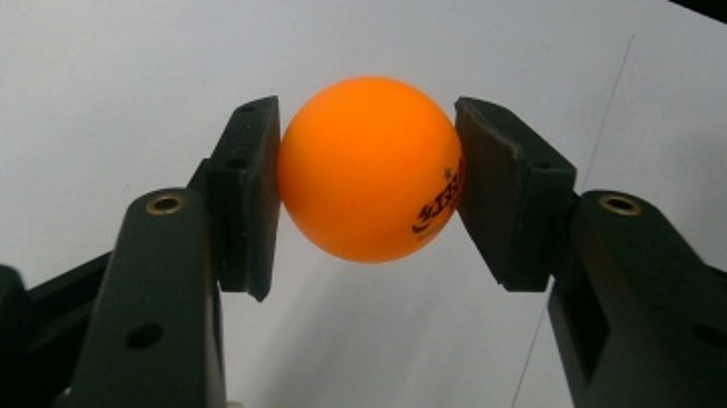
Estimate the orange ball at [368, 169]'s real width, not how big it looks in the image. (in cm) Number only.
4
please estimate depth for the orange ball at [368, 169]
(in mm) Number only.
78
